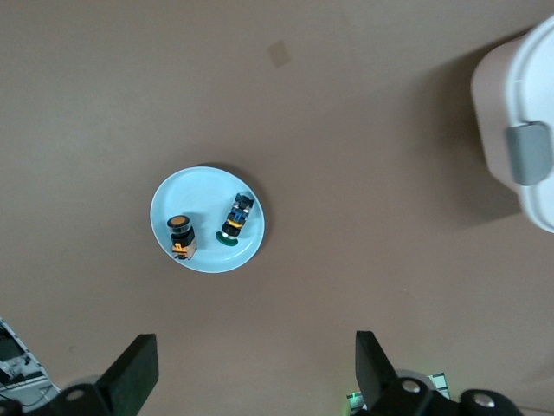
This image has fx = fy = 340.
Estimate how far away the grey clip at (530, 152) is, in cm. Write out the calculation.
Real span ≈ 6.4 cm
Edges: (525, 123), (536, 183)
Apparent span = √((536 - 525)² + (183 - 123)²) = 61 px
Distance from the camera = focal length · real span / apparent span = 340 · 6.4 / 61 = 35.7 cm
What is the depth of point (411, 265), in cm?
56.5
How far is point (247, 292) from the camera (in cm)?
60.6
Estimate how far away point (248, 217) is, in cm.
54.7
